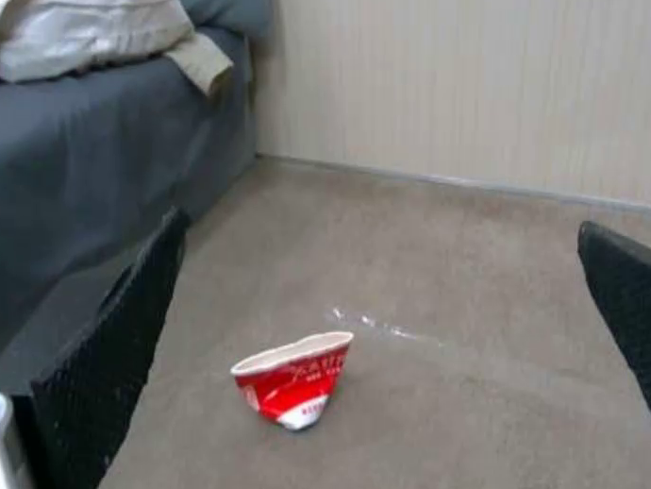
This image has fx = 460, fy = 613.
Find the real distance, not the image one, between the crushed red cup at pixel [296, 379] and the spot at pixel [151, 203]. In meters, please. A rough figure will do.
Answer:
0.40 m.
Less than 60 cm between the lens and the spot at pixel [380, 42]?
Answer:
No.
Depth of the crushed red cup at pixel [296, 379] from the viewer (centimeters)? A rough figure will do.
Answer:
62 cm.
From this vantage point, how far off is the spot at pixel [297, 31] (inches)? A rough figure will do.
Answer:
42 in.
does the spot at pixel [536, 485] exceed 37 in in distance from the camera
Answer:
No.
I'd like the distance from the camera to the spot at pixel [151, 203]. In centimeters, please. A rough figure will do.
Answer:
84 cm.
